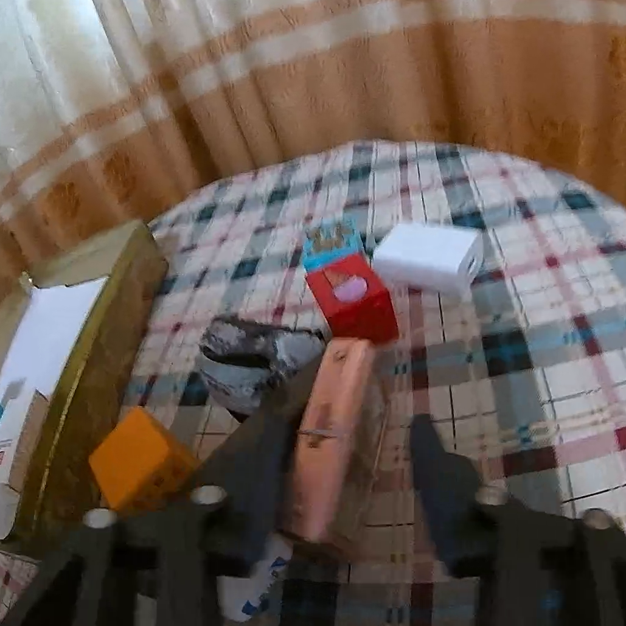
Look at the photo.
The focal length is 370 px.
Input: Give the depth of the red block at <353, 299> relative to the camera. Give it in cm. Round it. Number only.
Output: 17
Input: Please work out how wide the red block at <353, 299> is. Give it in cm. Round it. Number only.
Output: 3
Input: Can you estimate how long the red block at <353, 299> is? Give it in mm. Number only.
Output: 46
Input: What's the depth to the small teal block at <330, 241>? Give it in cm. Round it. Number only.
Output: 21
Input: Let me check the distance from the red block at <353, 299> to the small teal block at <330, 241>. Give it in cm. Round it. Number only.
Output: 5
